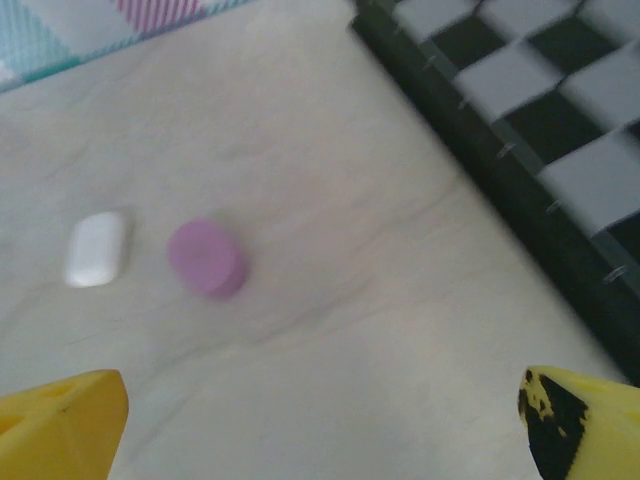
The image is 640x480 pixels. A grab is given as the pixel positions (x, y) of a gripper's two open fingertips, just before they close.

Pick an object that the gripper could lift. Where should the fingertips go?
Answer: [[68, 294], [140, 240]]

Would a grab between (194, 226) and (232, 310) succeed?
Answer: Yes

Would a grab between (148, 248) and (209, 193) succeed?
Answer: No

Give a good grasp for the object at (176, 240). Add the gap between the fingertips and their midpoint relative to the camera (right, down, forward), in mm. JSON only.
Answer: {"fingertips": [[183, 294], [246, 230]], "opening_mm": 62, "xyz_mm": [-70, 15, 275]}

